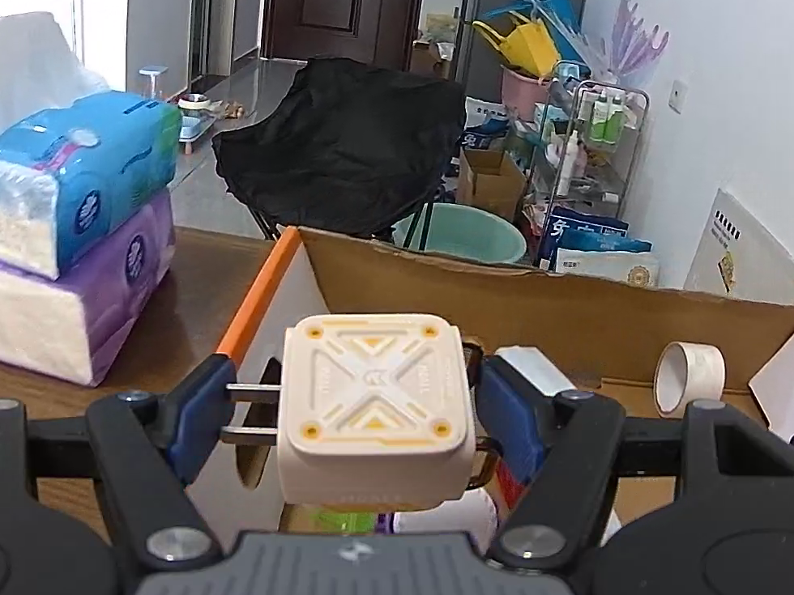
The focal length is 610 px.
1. Which direction in the image, down or up, should the blue tissue pack at pixel <54, 177> be moved toward the cream wall charger at pixel <378, 408>?
A) down
B) up
A
2. Against the purple tissue pack at pixel <54, 303>, is the cream wall charger at pixel <378, 408> farther from or nearer to the camera? Select farther or closer.
A) closer
B) farther
A
3. To put the open cardboard box at pixel <524, 303> where the purple tissue pack at pixel <54, 303> is, should it go right or left in the photo?
A) right
B) left
B
4. For the blue tissue pack at pixel <54, 177> to reach the open cardboard box at pixel <524, 303>, which vertical direction in the image does it need to move?
A) up
B) down
B
5. Which way across the photo must the open cardboard box at pixel <524, 303> be dragged so that it reaches the blue tissue pack at pixel <54, 177>? Select right or left.
A) left
B) right
A
